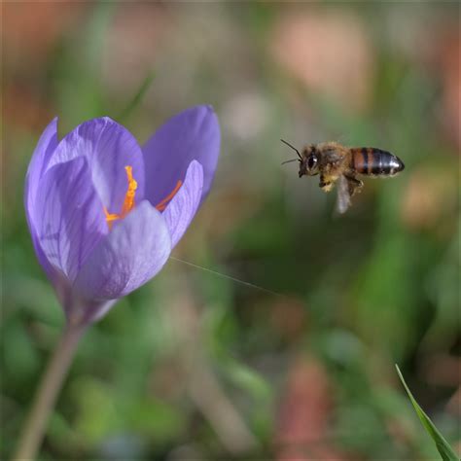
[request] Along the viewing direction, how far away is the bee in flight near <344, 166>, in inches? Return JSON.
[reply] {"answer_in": 6.6}
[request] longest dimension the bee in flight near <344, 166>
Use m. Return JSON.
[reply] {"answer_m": 0.016}
